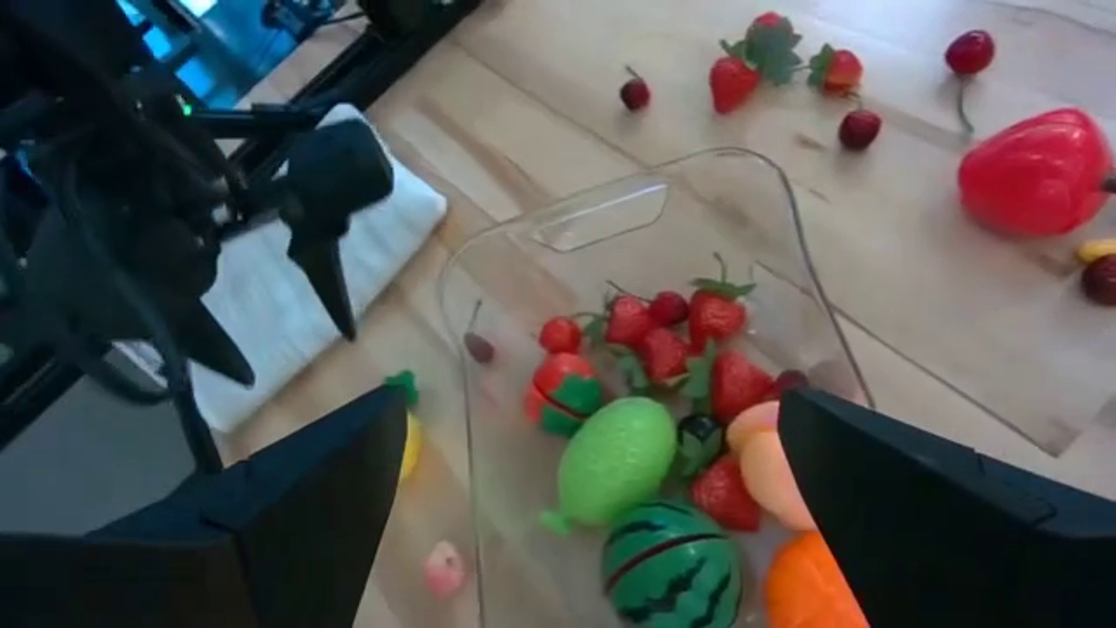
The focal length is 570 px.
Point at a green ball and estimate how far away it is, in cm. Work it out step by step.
Pixel: (614, 457)
Edges: (595, 526), (638, 397)
Size in the image = sqrt((638 - 595)**2 + (526 - 397)**2) = 136 px
Real size ~ 6.6 cm
Distance = focal length * real size / size in the image = 570 * 6.6 / 136 = 27.7 cm
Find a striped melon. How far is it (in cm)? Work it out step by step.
Pixel: (672, 564)
Edges: (602, 563), (741, 563)
Size in the image = 741 - 602 = 139 px
Real size ~ 5.8 cm
Distance = focal length * real size / size in the image = 570 * 5.8 / 139 = 23.8 cm
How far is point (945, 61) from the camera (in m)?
0.341
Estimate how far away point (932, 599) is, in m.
0.072
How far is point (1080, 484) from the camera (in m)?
0.244
